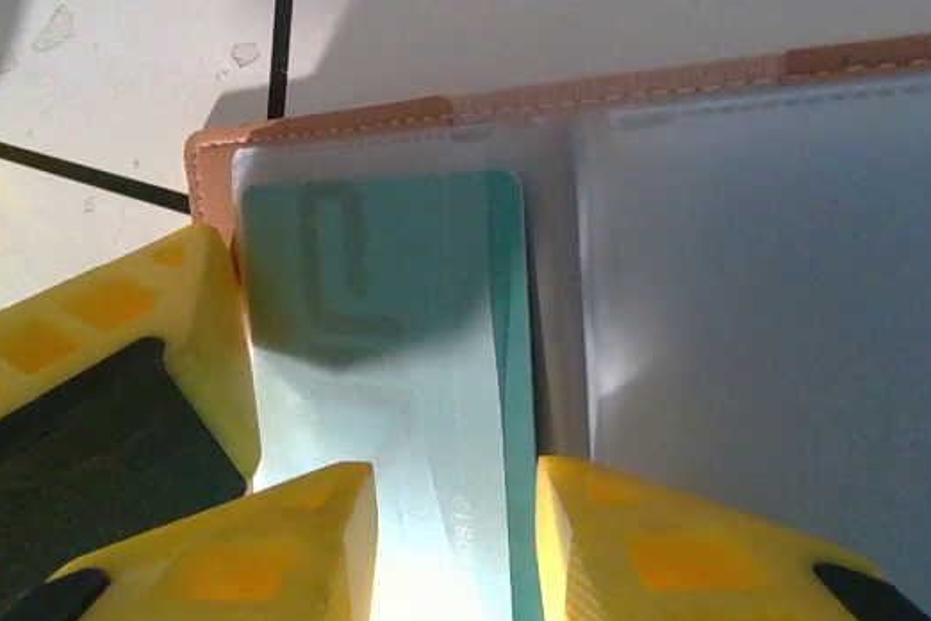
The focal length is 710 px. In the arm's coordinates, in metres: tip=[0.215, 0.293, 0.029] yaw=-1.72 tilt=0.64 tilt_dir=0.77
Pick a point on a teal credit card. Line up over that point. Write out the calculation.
Teal credit card: at (389, 298)
Going straight down, the gripper lands at: (494, 463)
Gap right in the picture ~ -0.016 m
Gap up in the picture ~ 0.023 m
Picture right, in the arm's axes = (cos(yaw), sin(yaw)) = (cos(-1.72), sin(-1.72)) = (-0.149, -0.989)
Picture up, in the arm's axes = (-sin(yaw), cos(yaw)) = (0.989, -0.149)
Move = gap right * picture right + gap up * picture up = -0.016 * (-0.149, -0.989) + 0.023 * (0.989, -0.149) = (0.025, 0.012) m
New position = tip + move = (0.215, 0.293) + (0.025, 0.012) = (0.240, 0.305) m
Distance to move = sqrt(0.025**2 + 0.012**2) = 0.028 m
Already lined up (within 0.02 m)? 0.028 >= 0.02, so no
